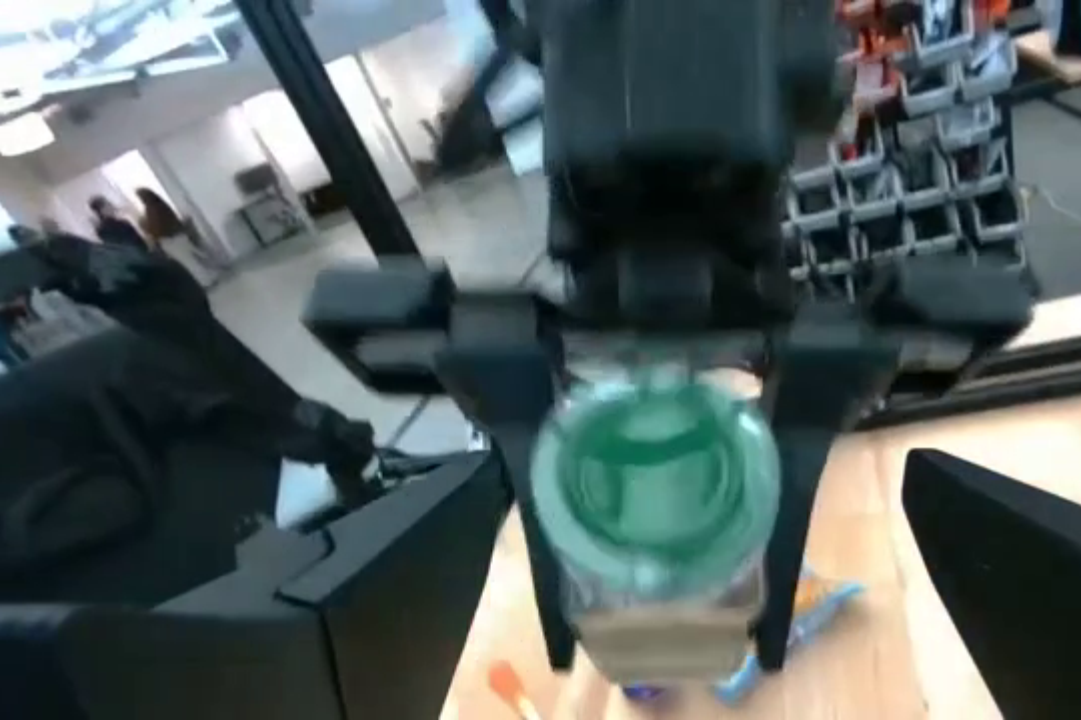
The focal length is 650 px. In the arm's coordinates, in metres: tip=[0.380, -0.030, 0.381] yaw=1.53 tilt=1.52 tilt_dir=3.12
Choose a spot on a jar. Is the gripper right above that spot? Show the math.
Jar: at (651, 499)
Going straight down, the gripper lands at: (713, 511)
Gap right in the picture ≈ -0.010 m
Gap up in the picture ≈ 0.006 m
Picture right, in the arm's axes = (cos(yaw), sin(yaw)) = (cos(1.53), sin(1.53)) = (0.041, 0.999)
Picture up, in the arm's axes = (-sin(yaw), cos(yaw)) = (-0.999, 0.041)
Move = gap right · picture right + gap up · picture up = -0.010 · (0.041, 0.999) + 0.006 · (-0.999, 0.041) = (-0.006, -0.010) m
Goal = tip + move = (0.380, -0.030) + (-0.006, -0.010) = (0.374, -0.040) m
Length of the move = √((-0.006)² + (-0.010)²) = 0.012 m
Lined up (within 0.02 m)? 0.012 < 0.02, so yes
